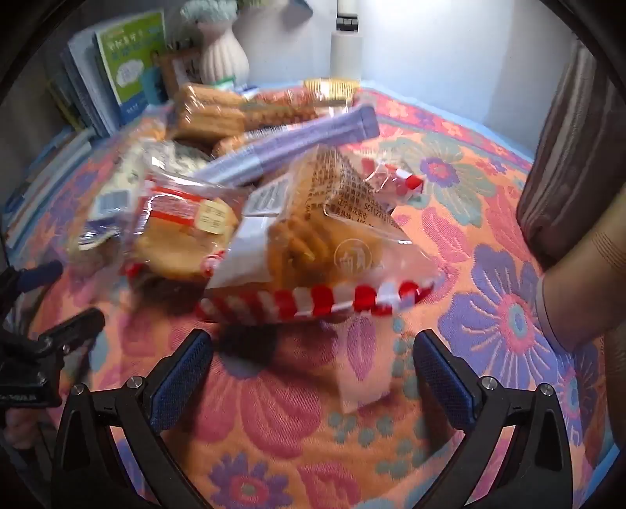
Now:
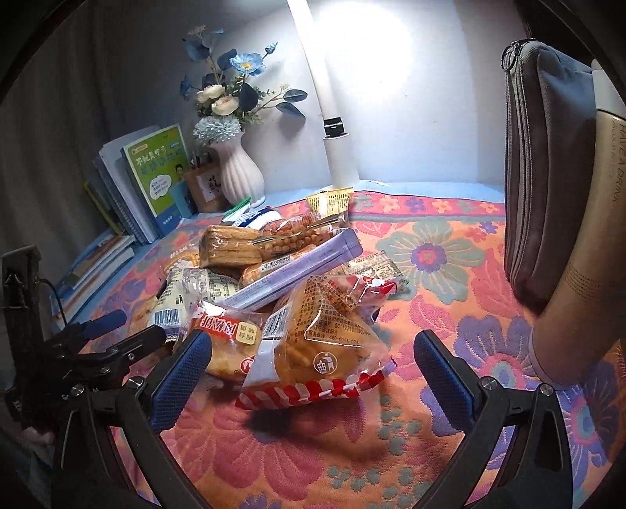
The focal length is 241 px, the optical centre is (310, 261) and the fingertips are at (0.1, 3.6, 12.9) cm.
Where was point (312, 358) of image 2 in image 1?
[323, 251]
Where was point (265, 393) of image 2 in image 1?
[242, 300]
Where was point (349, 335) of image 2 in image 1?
[381, 225]
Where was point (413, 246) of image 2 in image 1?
[423, 156]
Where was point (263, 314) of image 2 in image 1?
[241, 190]
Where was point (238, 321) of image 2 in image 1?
[202, 199]
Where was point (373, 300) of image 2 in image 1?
[389, 196]
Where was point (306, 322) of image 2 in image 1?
[324, 193]
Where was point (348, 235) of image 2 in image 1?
[365, 111]
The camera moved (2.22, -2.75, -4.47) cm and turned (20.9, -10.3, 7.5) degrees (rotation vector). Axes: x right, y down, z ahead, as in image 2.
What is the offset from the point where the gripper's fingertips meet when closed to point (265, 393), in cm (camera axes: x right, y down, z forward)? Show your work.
Same point in image 1: (242, 300)
Lens distortion: too large to triangulate
Depth by eye ≈ 12.5 cm
Right of the camera ≈ -2.6 cm
Down from the camera ≈ 7.8 cm
Offset = (right, down, depth) - fingertips = (-2.6, 7.8, 12.5) - (0.1, 3.6, 12.9) = (-2.7, 4.2, -0.4) cm
Is that point where the fingertips would close? no
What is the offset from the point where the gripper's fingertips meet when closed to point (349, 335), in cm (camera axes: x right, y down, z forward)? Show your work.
Same point in image 1: (381, 225)
Lens distortion: small
Corrected for the turn = (381, 225) rotated by (-20.9, 10.3, -7.5) degrees = (432, 302)
Shift in x = 432 - 349 = 83 px
Pixels from centre = 432 - 310 = 122 px
Depth = (focal length × move right - pixels from centre × move ahead) / shift = (241 × 2.22 - 122 × (-4.47)) / 83 = (535.02 - (-545.34)) / 83 = 1080.36 / 83 = 13.0 cm
Right of the camera ≈ 2.2 cm
Down from the camera ≈ 4.2 cm
Offset = (right, down, depth) - fingertips = (2.2, 4.2, 13.0) - (0.1, 3.6, 12.9) = (2.1, 0.6, 0.1) cm
Is that point where the fingertips would close? maybe
